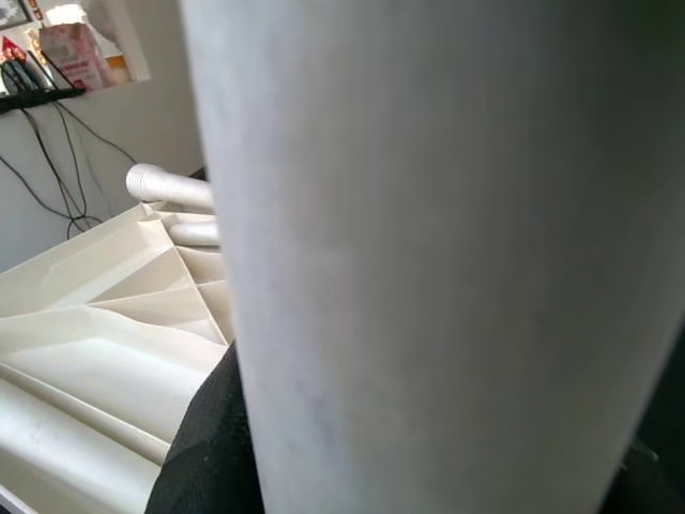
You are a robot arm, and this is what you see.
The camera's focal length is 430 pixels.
Q1. How far back from the lens is the spot at (341, 411)? I need it in inches.
A1. 2.3

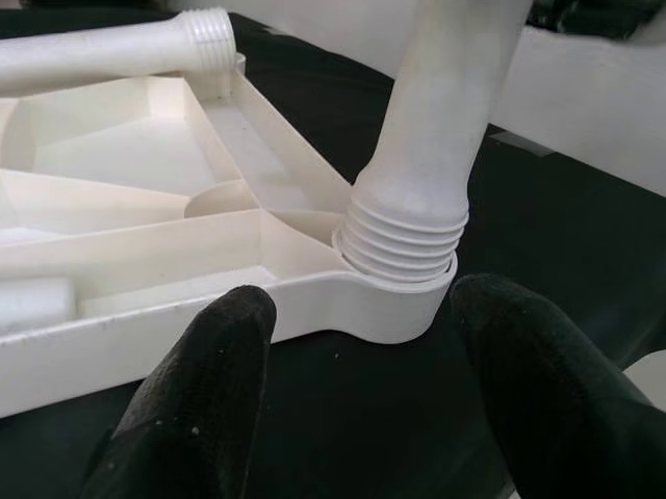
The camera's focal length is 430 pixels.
Q2. How far back from the lens is the spot at (559, 270)? I need it in inches.
A2. 10.9

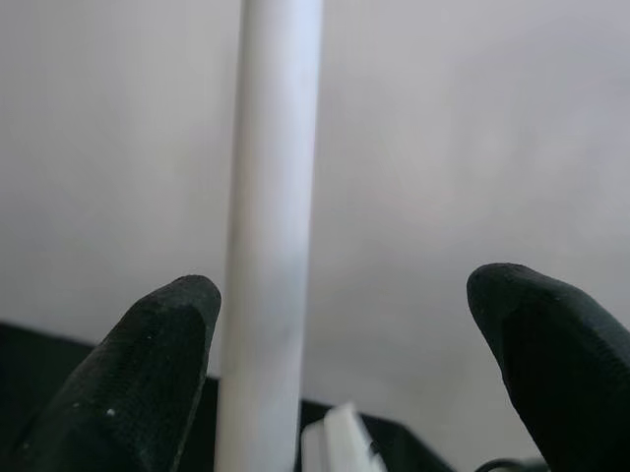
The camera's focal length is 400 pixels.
Q3. How far back from the lens is the spot at (178, 334)? I need it in inches.
A3. 2.9

